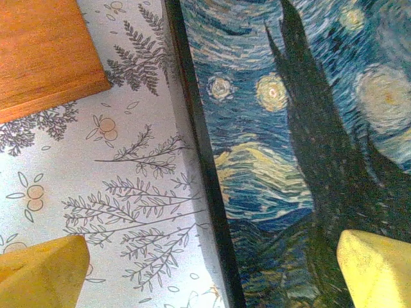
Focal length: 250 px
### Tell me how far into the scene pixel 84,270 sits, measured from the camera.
Somewhere near 93 millimetres.

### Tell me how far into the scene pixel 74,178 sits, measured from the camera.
Somewhere near 163 millimetres.

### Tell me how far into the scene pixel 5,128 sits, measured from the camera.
Somewhere near 161 millimetres.

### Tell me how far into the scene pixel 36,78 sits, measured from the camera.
Somewhere near 151 millimetres.

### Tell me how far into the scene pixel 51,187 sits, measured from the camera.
Somewhere near 160 millimetres.

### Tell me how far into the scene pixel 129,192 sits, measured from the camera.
Somewhere near 168 millimetres.

